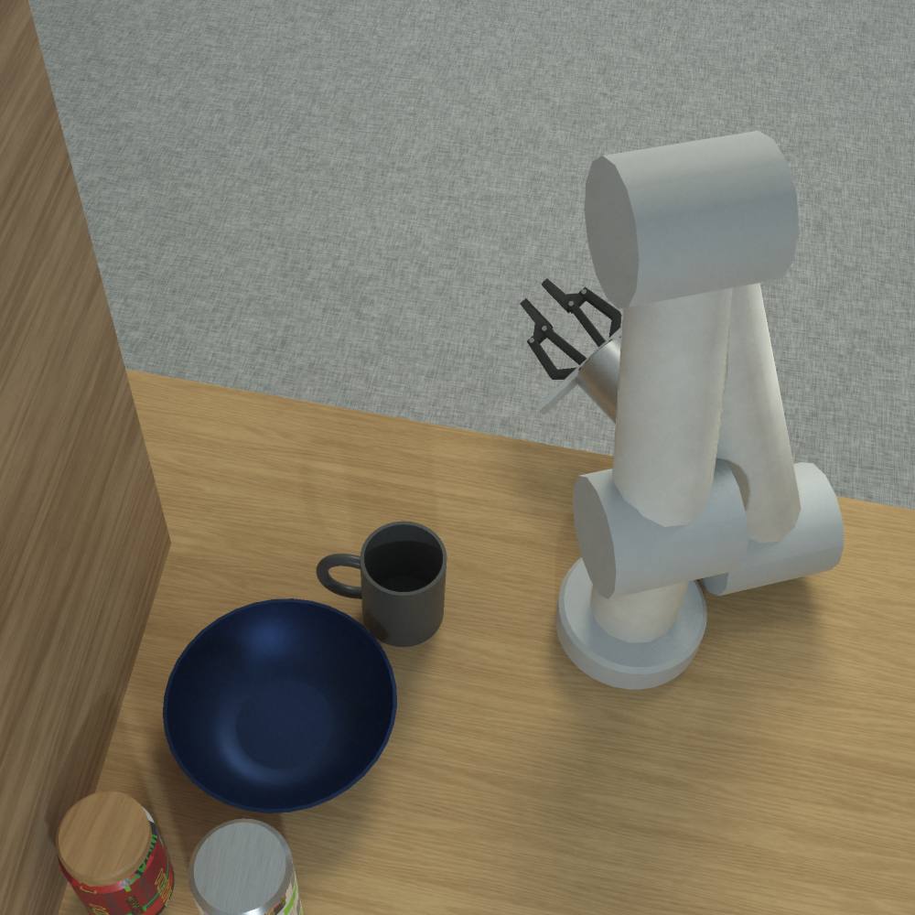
**Nearer to camera: the mug, or the jar at (114, 856)? Format: JSON**
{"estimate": "jar"}

**What's the minimum gripper opening that fits around the bowl, in inches? Format: JSON**
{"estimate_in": 6.8}

**Could you tell me how far apart the bowl at (280, 705) and the mug at (398, 570) really are, in inches? Format: JSON**
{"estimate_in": 5.9}

